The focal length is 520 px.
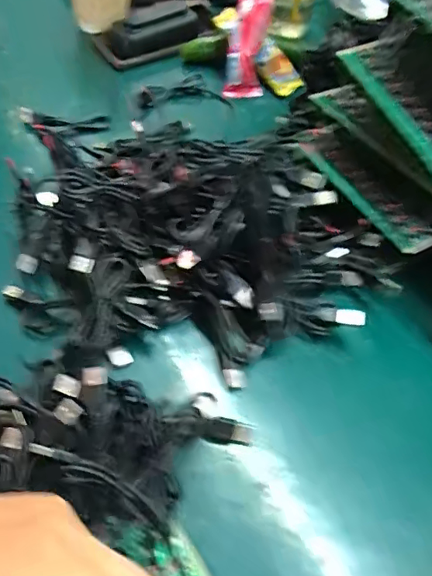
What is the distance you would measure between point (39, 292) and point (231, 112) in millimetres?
334

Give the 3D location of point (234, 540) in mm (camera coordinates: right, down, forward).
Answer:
(10, 161, 331)

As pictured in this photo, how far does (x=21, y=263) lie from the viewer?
404 mm

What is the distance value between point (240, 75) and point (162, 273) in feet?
1.047

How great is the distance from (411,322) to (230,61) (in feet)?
1.168

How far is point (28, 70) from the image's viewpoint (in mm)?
1221

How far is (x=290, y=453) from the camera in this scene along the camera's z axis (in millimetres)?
375

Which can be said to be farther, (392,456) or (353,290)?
(353,290)

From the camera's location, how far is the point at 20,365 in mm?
371

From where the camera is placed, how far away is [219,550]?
12.81 inches

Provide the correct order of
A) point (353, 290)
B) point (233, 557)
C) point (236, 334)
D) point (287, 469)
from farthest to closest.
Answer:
1. point (353, 290)
2. point (236, 334)
3. point (287, 469)
4. point (233, 557)

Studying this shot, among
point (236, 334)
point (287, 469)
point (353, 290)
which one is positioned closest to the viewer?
point (287, 469)

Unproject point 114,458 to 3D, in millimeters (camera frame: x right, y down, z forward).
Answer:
(-64, 107, 316)

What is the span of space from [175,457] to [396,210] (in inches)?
10.59

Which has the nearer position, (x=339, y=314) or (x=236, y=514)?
(x=236, y=514)

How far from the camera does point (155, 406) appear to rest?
32.7 cm

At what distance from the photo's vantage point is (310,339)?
1.390ft

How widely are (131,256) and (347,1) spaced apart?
549 millimetres

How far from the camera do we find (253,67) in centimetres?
61.9

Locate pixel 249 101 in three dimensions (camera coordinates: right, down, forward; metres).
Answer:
(0.034, -0.212, 0.627)

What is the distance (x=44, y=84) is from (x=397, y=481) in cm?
116.6

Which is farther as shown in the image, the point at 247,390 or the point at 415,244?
the point at 415,244

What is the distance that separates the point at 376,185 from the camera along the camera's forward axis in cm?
46.6
